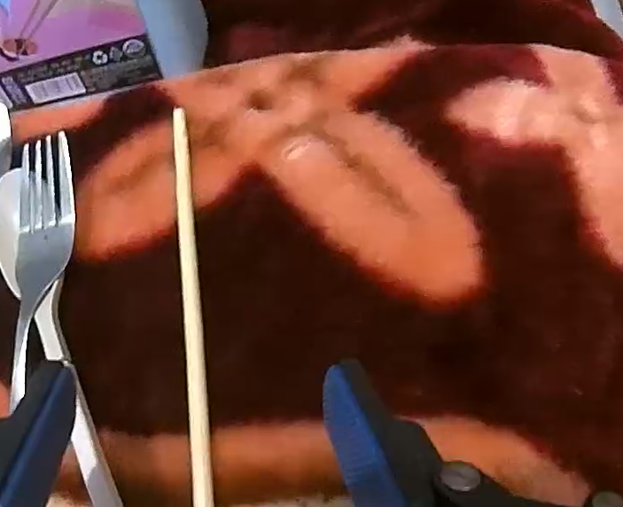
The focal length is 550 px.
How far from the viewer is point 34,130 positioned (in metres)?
0.200

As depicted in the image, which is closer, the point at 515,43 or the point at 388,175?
the point at 388,175

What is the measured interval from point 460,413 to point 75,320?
11.5 cm

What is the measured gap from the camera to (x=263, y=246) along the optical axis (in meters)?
0.161

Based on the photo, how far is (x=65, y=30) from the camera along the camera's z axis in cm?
18.3

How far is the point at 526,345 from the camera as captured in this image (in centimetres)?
13.8

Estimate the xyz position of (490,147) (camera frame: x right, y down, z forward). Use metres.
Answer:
(0.059, -0.033, 0.169)

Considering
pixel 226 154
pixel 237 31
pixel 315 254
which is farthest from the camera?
pixel 237 31

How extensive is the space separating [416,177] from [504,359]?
62mm

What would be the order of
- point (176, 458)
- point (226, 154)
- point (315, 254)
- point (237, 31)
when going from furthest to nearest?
point (237, 31)
point (226, 154)
point (315, 254)
point (176, 458)

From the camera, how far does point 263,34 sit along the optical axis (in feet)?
0.764

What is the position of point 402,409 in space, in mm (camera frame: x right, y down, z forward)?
(24, 39, 134)

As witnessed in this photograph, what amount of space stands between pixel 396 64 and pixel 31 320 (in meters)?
0.153

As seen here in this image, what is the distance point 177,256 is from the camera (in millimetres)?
163

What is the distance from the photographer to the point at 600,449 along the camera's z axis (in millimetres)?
122

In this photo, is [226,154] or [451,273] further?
[226,154]

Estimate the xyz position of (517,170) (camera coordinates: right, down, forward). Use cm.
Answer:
(6.7, -2.5, 16.4)

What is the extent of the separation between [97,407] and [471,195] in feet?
0.415

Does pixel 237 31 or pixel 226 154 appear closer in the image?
pixel 226 154

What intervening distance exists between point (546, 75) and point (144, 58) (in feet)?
0.516

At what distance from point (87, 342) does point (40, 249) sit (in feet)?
0.119

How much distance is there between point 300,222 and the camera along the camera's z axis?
0.164 m

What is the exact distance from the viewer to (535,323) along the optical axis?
14.1 centimetres
